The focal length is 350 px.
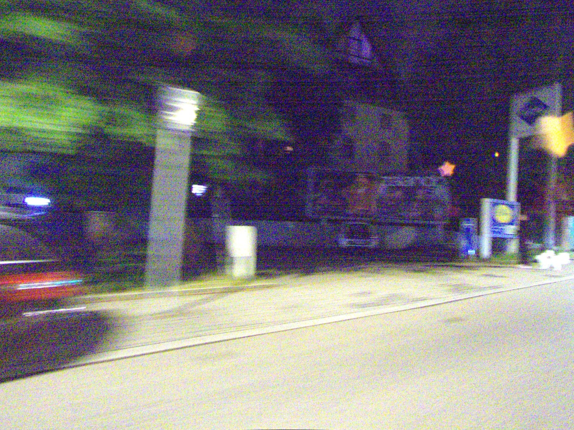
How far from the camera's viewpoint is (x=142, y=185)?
24.9ft

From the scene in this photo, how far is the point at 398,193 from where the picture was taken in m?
19.9

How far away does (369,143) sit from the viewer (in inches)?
1094

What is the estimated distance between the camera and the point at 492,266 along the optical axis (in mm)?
10504

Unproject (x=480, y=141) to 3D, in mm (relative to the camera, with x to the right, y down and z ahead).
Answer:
(8637, -3153, 15669)

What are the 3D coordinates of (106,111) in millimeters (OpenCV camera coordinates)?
(-2710, -1486, 5335)

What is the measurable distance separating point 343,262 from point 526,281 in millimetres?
5149

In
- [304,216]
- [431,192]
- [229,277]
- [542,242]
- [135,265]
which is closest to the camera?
[135,265]

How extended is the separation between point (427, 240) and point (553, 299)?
584 inches

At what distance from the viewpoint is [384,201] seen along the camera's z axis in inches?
792

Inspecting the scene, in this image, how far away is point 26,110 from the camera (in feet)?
14.8

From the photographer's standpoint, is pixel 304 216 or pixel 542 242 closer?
pixel 542 242

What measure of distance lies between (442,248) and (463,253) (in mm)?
4144

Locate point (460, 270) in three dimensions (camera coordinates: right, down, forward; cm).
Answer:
(477, 148, 969)

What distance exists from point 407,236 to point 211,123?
1775 centimetres

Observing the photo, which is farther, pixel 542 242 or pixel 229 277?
pixel 542 242

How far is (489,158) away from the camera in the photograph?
621 inches

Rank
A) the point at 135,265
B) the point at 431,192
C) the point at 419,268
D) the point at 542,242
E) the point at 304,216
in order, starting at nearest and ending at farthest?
the point at 135,265 → the point at 419,268 → the point at 542,242 → the point at 431,192 → the point at 304,216

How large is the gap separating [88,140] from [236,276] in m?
3.80

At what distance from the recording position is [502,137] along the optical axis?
50.8 feet

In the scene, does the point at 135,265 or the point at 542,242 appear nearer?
the point at 135,265

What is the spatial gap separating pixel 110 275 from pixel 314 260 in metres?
7.09

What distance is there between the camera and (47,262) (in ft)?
10.4
